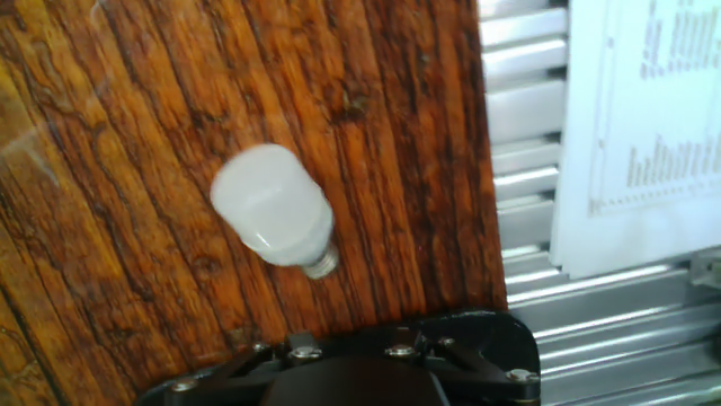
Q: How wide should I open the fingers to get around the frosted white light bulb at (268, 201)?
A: 4.7 centimeters
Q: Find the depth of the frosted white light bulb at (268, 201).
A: 24.6 centimeters
